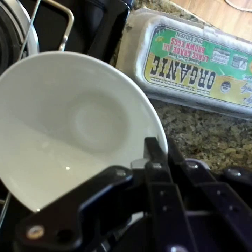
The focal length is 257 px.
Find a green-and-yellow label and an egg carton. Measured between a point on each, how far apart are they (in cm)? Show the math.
Green-and-yellow label: pixel (222, 75), depth ~ 33.4 cm
Egg carton: pixel (136, 48), depth ~ 30.4 cm
Difference in the image plane ~ 11.8 cm
Depth difference = 33.4 - 30.4 = 3.0 cm
Distance = sqrt(difference in the image plane**2 + depth difference**2) = sqrt(11.8**2 + 3.0**2) = 12.2 cm
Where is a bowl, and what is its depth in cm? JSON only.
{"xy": [50, 129], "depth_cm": 19.9}
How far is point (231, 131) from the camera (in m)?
0.440
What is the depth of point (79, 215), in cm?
9.3
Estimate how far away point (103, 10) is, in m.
0.328
